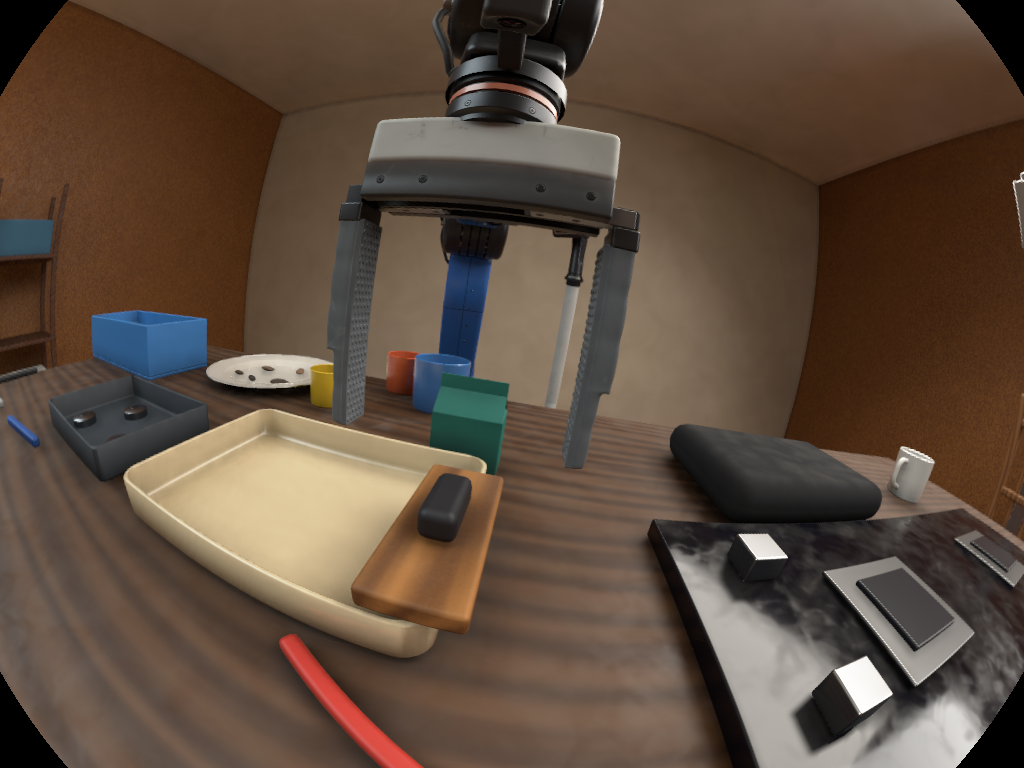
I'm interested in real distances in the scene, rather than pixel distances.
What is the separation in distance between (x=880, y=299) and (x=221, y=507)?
364.5 cm

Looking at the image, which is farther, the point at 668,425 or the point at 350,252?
the point at 668,425

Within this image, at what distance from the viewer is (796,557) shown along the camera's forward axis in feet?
0.690

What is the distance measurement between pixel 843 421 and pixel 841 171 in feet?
7.828

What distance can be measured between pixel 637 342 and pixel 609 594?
2908 mm

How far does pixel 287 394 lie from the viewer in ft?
1.564

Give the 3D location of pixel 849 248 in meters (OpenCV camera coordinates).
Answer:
(3.115, -1.251, 2.028)

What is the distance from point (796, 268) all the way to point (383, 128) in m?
3.903

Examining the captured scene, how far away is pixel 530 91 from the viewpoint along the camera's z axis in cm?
13.5

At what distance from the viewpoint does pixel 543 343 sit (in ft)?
9.700

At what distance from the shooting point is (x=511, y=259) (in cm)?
283.3

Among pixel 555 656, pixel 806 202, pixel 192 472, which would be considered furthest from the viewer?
pixel 806 202

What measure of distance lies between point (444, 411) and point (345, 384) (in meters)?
0.159

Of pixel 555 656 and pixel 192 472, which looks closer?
pixel 555 656

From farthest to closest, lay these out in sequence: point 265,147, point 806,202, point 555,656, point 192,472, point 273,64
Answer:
1. point 265,147
2. point 806,202
3. point 273,64
4. point 192,472
5. point 555,656

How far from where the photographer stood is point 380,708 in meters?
0.103

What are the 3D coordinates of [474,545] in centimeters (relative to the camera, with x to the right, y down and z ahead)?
(-2.0, 8.6, 17.4)

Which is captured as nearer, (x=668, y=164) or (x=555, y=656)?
(x=555, y=656)

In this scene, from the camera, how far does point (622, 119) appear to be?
2.468 meters

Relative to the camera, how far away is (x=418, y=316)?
299.5cm

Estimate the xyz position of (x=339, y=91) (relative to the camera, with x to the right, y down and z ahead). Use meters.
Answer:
(-1.713, -2.905, 2.365)

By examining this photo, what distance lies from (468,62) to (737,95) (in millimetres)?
3102

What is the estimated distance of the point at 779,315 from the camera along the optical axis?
2.696 meters
